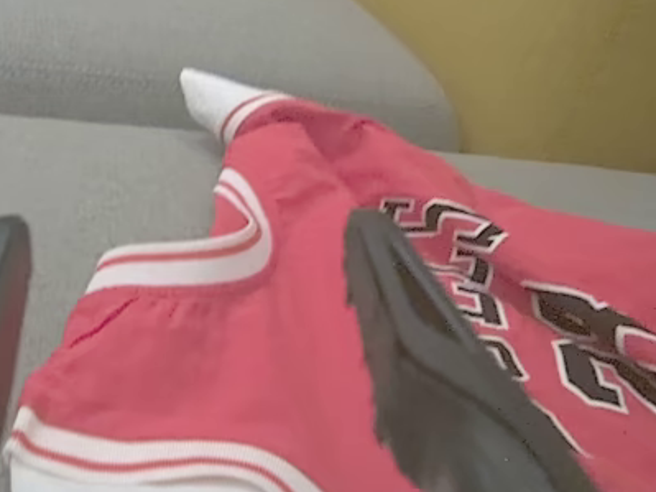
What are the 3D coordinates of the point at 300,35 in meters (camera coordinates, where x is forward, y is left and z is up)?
(0.718, 0.025, 0.190)

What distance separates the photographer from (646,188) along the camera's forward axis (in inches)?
24.17

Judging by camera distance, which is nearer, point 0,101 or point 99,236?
point 99,236

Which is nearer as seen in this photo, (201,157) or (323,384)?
(323,384)

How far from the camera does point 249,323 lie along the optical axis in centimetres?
29.6

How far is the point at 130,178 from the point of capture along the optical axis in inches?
15.39

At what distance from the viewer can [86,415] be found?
246mm

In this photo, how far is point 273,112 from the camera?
41.1 centimetres

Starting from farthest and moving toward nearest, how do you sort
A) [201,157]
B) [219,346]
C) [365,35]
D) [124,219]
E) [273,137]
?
[365,35] > [201,157] > [273,137] > [124,219] > [219,346]

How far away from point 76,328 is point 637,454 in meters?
0.208

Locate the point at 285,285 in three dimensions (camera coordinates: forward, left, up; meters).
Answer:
(0.326, 0.018, -0.015)

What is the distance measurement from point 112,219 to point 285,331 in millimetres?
102

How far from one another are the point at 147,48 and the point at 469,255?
355 mm

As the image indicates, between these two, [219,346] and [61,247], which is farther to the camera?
[61,247]

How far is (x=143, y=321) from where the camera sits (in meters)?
0.277

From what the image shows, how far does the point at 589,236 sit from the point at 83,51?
15.15 inches

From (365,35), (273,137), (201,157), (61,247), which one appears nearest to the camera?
(61,247)

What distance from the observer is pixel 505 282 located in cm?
38.1

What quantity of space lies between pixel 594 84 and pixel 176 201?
472 mm

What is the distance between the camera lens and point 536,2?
742mm

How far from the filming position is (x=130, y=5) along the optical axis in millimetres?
653

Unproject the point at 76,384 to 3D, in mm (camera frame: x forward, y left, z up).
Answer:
(249, 79, -44)

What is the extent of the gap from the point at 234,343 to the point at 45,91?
36.7cm
